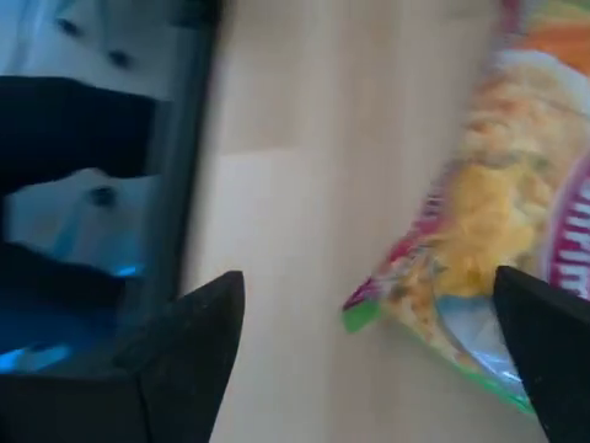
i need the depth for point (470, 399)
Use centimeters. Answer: 12.4
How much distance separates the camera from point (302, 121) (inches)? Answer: 7.1
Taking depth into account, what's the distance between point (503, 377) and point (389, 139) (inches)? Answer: 3.8
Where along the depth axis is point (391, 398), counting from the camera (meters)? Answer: 0.134
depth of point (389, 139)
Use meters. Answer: 0.161
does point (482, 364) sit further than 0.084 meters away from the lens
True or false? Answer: True.
